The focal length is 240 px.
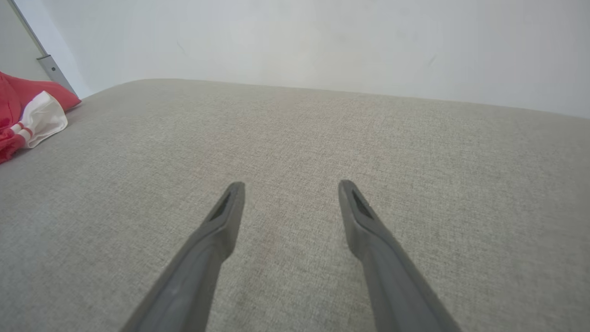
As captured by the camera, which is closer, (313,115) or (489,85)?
(313,115)

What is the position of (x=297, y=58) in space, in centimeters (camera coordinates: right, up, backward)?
(0.5, 20.7, -45.5)

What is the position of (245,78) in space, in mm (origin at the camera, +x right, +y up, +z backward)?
(-109, 196, -530)

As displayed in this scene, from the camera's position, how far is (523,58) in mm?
296

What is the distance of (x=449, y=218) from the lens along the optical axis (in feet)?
0.409

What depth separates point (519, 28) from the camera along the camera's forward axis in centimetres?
28.2

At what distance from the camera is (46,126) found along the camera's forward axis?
239 millimetres

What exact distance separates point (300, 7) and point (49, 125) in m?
0.386

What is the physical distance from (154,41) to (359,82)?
20.34 inches

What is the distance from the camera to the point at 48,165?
19.4cm

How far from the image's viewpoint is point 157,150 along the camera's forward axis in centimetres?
19.9

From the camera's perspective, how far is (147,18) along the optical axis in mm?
552

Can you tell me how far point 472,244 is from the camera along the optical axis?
112 millimetres

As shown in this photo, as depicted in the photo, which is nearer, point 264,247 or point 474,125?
point 264,247

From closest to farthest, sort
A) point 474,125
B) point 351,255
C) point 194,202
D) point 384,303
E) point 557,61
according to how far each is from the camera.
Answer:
point 384,303
point 351,255
point 194,202
point 474,125
point 557,61

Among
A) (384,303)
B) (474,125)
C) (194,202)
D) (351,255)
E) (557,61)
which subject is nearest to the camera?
(384,303)

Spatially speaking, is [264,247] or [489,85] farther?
[489,85]

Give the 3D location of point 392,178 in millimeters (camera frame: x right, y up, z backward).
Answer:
(62, -8, -150)

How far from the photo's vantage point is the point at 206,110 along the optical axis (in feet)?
0.831

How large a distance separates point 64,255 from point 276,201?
0.407ft

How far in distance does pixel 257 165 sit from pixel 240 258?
0.069 meters

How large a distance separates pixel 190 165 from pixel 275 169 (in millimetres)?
65

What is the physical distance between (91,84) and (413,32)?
3.292ft
